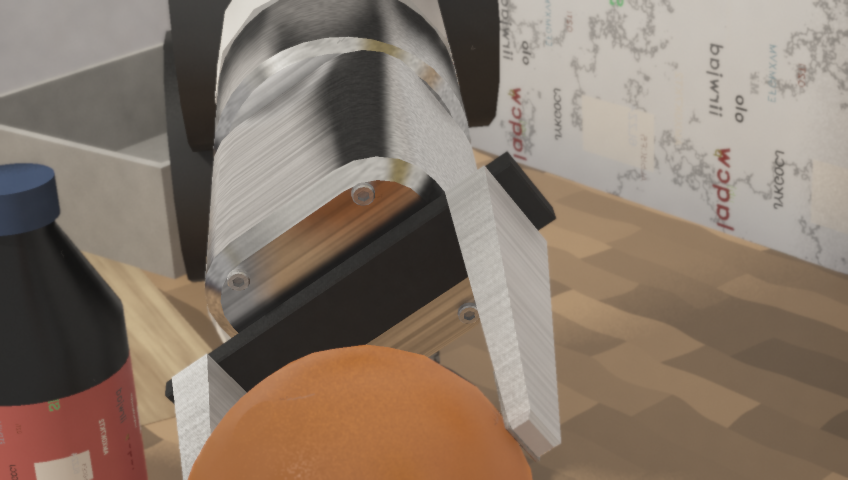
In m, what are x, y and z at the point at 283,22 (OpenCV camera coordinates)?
(-0.036, -0.056, 0.398)

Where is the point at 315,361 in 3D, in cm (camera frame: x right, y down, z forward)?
(-1.9, 2.1, 26.6)

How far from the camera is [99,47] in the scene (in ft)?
9.940

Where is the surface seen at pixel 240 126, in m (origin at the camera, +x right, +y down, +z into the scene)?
(-0.045, -0.028, 0.384)

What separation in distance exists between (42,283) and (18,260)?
0.010 metres

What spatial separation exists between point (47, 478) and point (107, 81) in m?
0.528

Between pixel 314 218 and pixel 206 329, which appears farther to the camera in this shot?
pixel 206 329

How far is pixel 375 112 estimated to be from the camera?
348 mm

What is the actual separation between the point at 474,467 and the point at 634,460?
1.213ft

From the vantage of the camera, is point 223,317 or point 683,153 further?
point 683,153

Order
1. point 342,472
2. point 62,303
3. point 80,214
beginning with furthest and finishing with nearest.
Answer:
point 80,214, point 62,303, point 342,472

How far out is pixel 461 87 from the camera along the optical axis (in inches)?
18.38

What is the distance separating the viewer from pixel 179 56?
1.473ft

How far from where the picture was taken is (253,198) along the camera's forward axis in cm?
34.7

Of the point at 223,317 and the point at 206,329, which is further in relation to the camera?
the point at 206,329

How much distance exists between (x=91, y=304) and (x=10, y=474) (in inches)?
2.33

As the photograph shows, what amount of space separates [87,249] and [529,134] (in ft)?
0.976

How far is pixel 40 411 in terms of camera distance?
0.479m

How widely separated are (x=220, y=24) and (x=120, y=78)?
55.8 centimetres

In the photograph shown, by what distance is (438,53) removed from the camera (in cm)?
40.5

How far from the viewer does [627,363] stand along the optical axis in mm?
687

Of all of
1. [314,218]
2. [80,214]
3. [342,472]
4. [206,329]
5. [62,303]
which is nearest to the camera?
[342,472]

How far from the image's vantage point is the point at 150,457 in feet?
2.077
